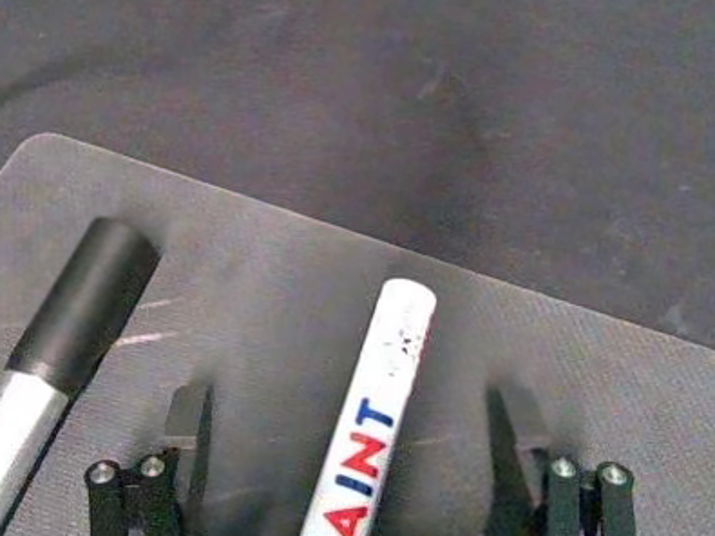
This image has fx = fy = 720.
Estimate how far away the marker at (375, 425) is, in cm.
16.8
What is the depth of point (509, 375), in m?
0.188
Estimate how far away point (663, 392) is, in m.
0.186
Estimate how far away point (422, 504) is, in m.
0.170
